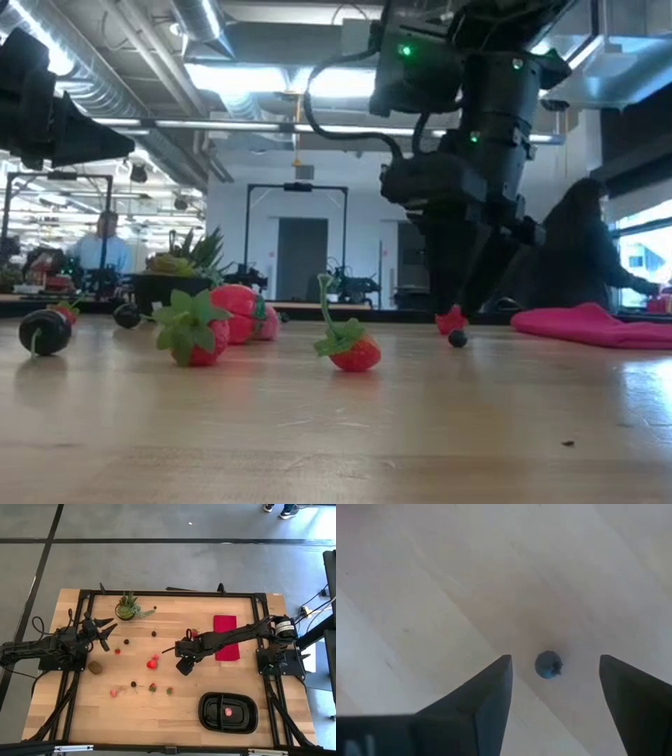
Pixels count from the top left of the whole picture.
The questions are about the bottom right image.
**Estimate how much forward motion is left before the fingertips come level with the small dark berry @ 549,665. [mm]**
15 mm

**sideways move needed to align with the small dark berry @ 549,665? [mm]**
left 4 mm

